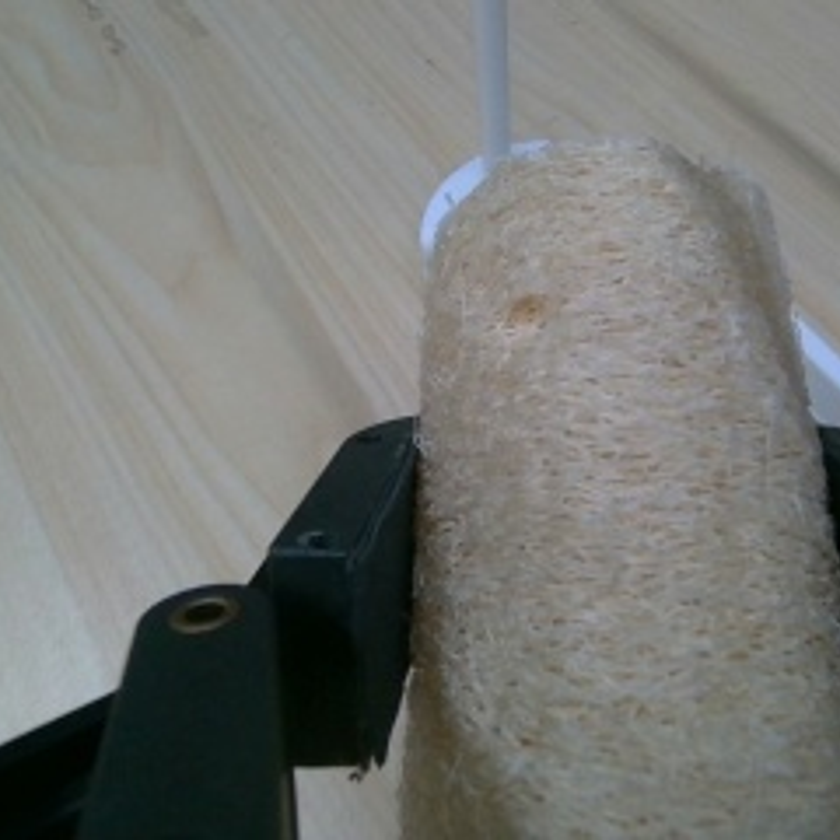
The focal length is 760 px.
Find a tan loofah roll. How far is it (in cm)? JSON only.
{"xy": [638, 708], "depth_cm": 6.8}
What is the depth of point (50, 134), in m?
0.230
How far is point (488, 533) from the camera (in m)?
0.079
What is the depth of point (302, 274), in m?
0.204
